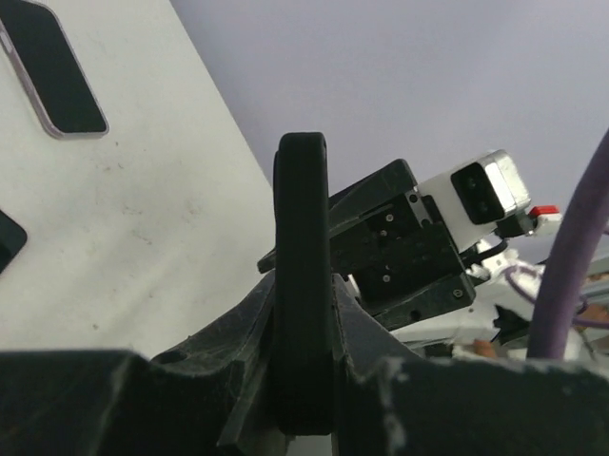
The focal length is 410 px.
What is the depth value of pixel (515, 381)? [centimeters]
Approx. 3.2 cm
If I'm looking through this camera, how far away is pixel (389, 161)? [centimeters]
Approx. 80.0 cm
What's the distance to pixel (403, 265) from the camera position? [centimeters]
Approx. 29.1 cm
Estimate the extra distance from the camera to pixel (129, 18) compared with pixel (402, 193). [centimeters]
Approx. 32.0 cm
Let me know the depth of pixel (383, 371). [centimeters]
Approx. 3.3 cm
